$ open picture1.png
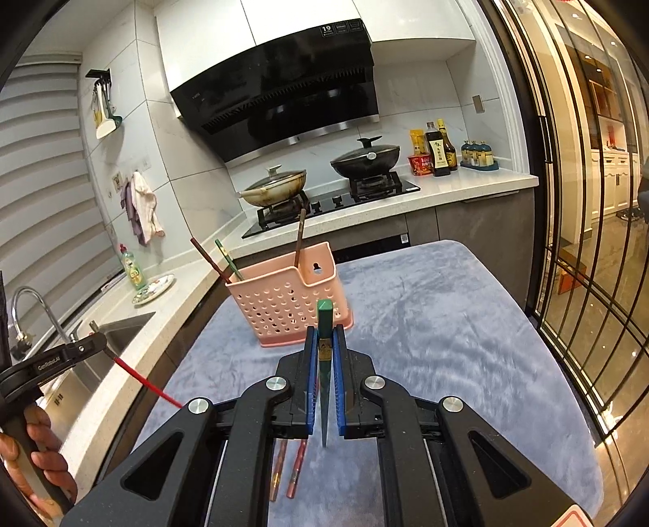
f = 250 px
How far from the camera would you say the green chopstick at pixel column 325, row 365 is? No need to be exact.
0.11 m

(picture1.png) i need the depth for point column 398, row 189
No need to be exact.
0.96 m

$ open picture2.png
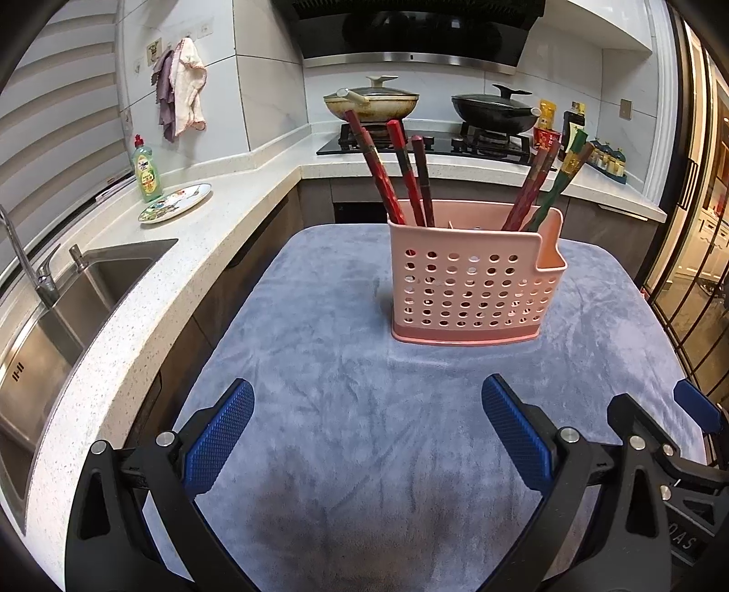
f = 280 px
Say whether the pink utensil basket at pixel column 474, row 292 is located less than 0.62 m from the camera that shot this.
yes

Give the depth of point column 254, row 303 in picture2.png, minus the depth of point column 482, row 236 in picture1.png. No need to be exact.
-0.49 m

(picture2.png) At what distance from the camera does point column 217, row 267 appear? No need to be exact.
0.38 m

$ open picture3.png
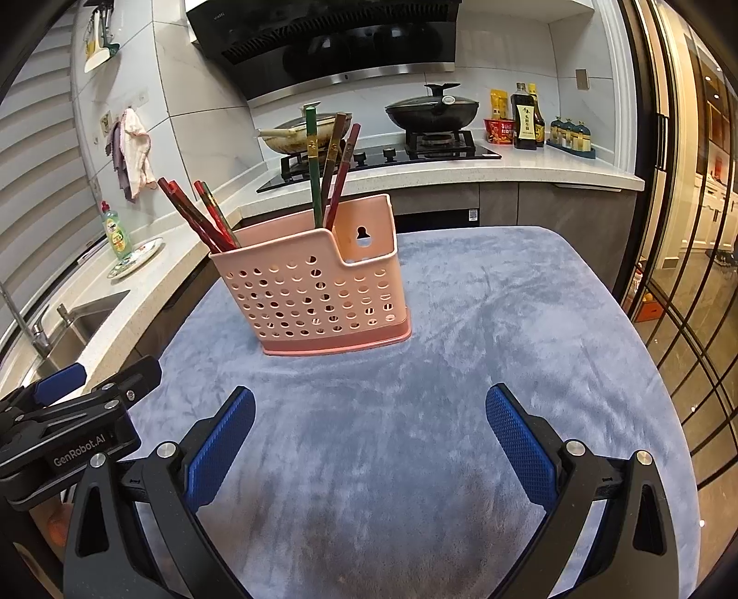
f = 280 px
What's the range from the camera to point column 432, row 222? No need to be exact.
0.75 m

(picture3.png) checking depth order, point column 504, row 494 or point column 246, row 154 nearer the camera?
point column 504, row 494

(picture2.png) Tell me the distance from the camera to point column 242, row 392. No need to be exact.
0.10 m

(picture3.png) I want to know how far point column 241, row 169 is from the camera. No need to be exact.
0.97 m

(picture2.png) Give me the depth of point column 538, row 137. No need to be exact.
0.87 m

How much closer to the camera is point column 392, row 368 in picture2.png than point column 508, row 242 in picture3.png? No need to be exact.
0.14 m

